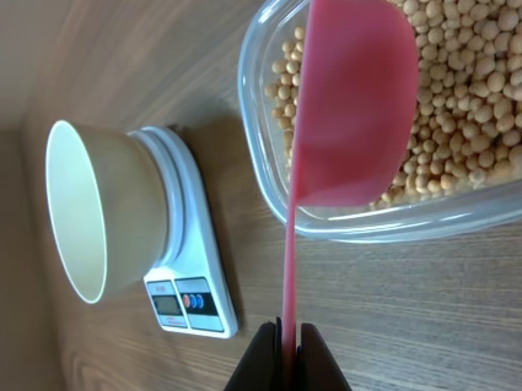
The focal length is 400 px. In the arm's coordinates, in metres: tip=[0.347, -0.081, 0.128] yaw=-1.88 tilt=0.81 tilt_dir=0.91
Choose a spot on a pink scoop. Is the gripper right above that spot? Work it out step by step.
Pink scoop: at (354, 99)
Spot straight below the gripper: (493, 233)
Error right in the image ≈ -0.004 m
Error up in the image ≈ 0.058 m
Image right, in the arm's axes = (cos(yaw), sin(yaw)) = (cos(-1.88), sin(-1.88)) = (-0.304, -0.953)
Image up, in the arm's axes = (-sin(yaw), cos(yaw)) = (0.953, -0.304)
Move = error right × image right + error up × image up = -0.004 × (-0.304, -0.953) + 0.058 × (0.953, -0.304) = (0.056, -0.014) m
Target = tip + move = (0.347, -0.081) + (0.056, -0.014) = (0.403, -0.095) m
Distance to move = √(0.056² + (-0.014)²) = 0.058 m
Lined up (within 0.02 m)? 0.058 ≥ 0.02, so no
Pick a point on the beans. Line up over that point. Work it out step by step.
Beans: at (515, 88)
Spot straight below the gripper: (493, 233)
Error right in the image ≈ 0.016 m
Error up in the image ≈ 0.065 m
Image right, in the arm's axes = (cos(yaw), sin(yaw)) = (cos(-1.88), sin(-1.88)) = (-0.304, -0.953)
Image up, in the arm's axes = (-sin(yaw), cos(yaw)) = (0.953, -0.304)
Move = error right × image right + error up × image up = 0.016 × (-0.304, -0.953) + 0.065 × (0.953, -0.304) = (0.057, -0.035) m
Target = tip + move = (0.347, -0.081) + (0.057, -0.035) = (0.404, -0.116) m
Distance to move = √(0.057² + (-0.035)²) = 0.067 m
Lined up already (within 0.02 m)? 0.067 ≥ 0.02, so no
